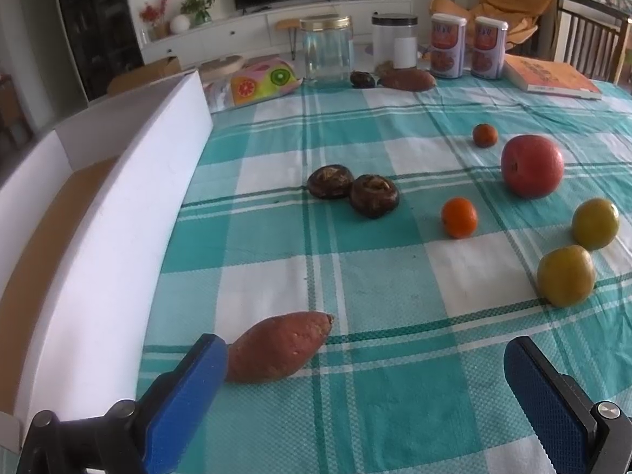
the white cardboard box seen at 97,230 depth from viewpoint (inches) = 7.1
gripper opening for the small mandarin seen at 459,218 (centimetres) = 3.2
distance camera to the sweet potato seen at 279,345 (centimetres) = 19.1
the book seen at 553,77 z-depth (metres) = 0.540
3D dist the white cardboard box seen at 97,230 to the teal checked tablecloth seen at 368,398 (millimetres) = 219
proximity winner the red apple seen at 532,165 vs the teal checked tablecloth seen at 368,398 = teal checked tablecloth
